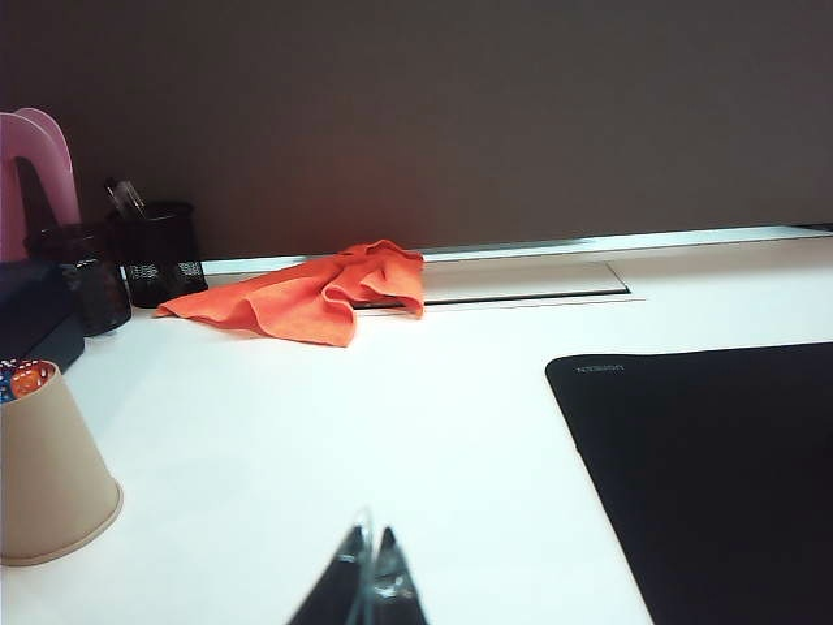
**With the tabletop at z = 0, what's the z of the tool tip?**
approximately 171 millimetres

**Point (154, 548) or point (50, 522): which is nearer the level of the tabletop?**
point (154, 548)

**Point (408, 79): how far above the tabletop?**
approximately 213 millimetres

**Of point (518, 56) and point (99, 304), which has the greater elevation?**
point (518, 56)

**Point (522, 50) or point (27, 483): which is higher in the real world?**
point (522, 50)

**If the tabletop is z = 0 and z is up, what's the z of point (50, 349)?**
approximately 33 millimetres

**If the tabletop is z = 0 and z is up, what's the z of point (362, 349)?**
approximately 0 millimetres

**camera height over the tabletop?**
approximately 244 millimetres

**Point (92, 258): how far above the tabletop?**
approximately 83 millimetres

